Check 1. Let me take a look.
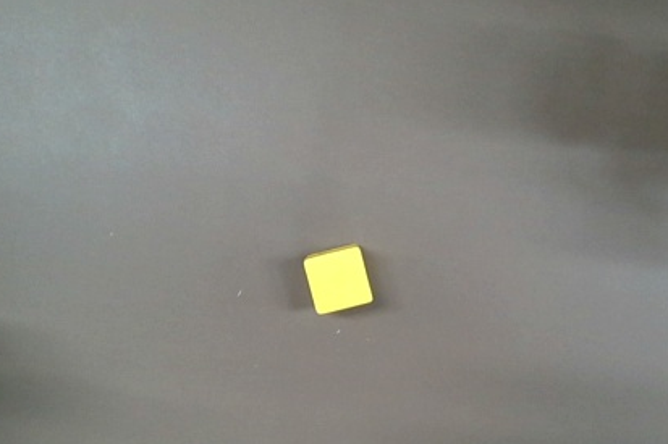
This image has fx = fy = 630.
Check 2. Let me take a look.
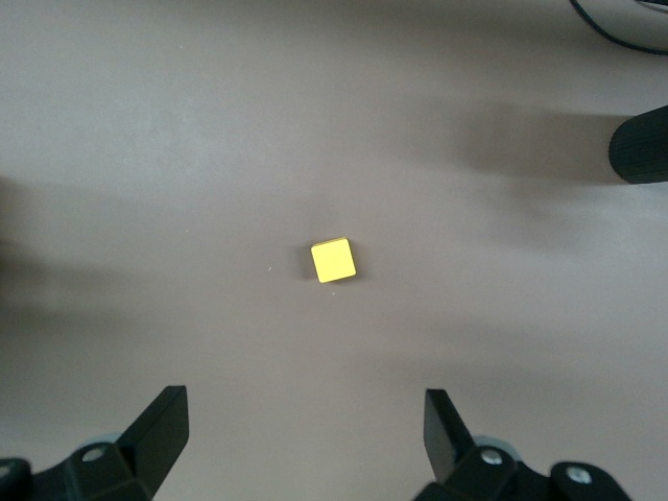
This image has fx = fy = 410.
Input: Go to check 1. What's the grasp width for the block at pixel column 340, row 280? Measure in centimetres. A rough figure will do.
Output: 5 cm
